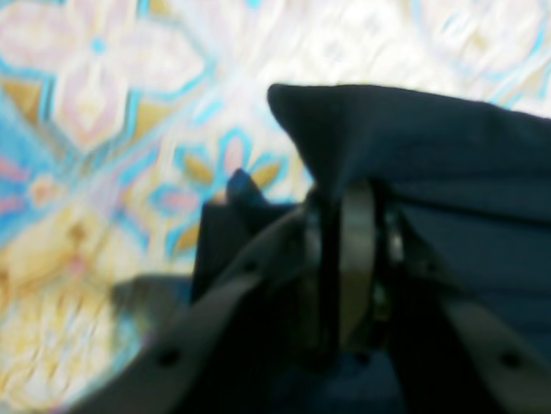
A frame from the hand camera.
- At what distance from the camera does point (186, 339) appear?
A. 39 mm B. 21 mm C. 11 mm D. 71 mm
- D
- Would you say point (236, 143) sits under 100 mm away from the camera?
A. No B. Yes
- A
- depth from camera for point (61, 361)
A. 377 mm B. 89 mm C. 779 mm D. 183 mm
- D
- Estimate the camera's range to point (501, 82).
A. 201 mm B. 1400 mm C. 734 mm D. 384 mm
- A
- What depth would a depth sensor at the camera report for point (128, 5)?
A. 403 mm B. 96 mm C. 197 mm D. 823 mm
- C
